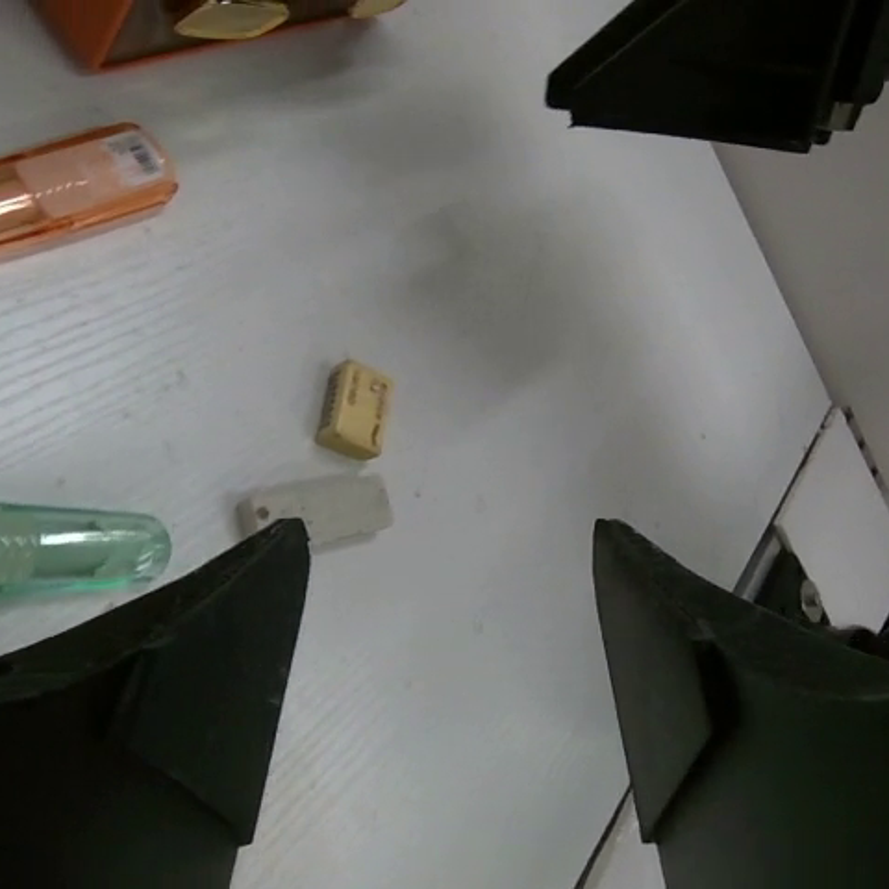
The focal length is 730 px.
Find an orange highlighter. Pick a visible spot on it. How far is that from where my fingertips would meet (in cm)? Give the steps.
Where the fingertips would meet: pixel (445, 533), depth ≈ 14.9 cm
Orange highlighter: pixel (47, 195), depth ≈ 21.2 cm
Forward = object depth - fingertip depth = 21.2 - 14.9 = 6.3 cm
Right of the fingertips ≈ -12.0 cm
Down from the fingertips ≈ -9.3 cm
Distance = √(forward² + right² + down²) = √(6.3² + (-12.0)² + (-9.3)²) = 16.4 cm
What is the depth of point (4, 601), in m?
0.193
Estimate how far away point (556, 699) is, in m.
0.326
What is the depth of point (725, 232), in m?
0.568
